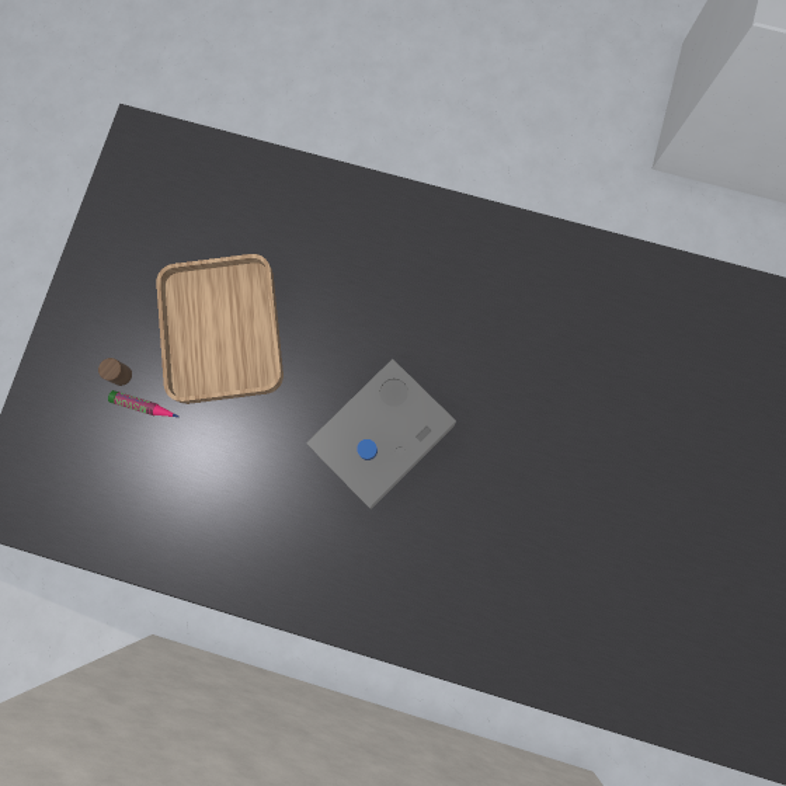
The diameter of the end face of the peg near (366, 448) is 2.1 centimeters.
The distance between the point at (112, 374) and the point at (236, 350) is 14.1 centimeters.
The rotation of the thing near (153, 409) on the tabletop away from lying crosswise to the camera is 17°.
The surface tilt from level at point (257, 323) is 0°.
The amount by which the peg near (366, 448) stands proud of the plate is 2.3 centimeters.
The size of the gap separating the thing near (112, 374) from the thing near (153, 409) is 0.7 centimeters.
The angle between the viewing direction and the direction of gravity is 10°.
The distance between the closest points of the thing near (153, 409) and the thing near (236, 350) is 1.3 centimeters.
